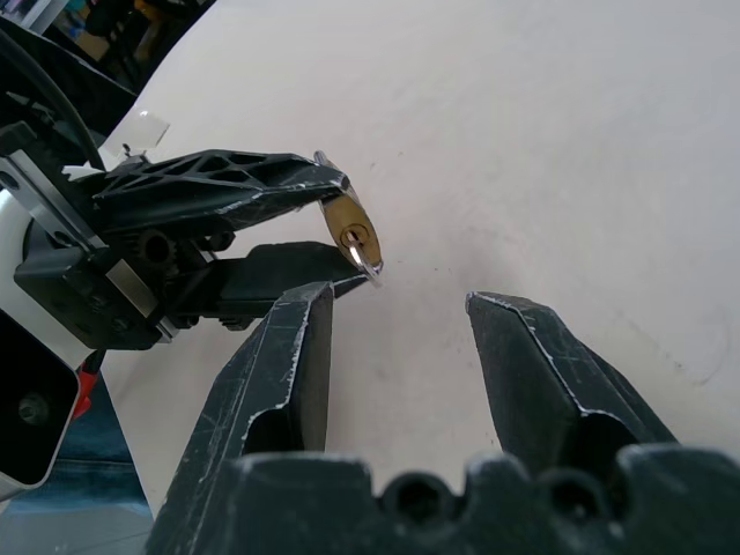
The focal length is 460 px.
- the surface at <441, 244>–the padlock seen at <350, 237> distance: 3.9 inches
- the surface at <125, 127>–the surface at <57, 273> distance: 18.7 inches
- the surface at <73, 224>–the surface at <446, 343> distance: 5.5 inches
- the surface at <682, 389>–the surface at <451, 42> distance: 9.3 inches
